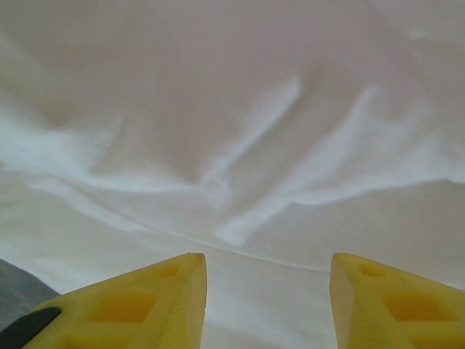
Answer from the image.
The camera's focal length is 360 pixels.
### How far forward of the tool tip is the white cloth seen at 265,94, along the tool axis (cm)?
Approximately 6.5 centimetres.

### What translation, sideways and vertical only, points the jaws at the white cloth seen at 265,94 (cm)?
0.1 centimetres to the left, 2.5 centimetres up.

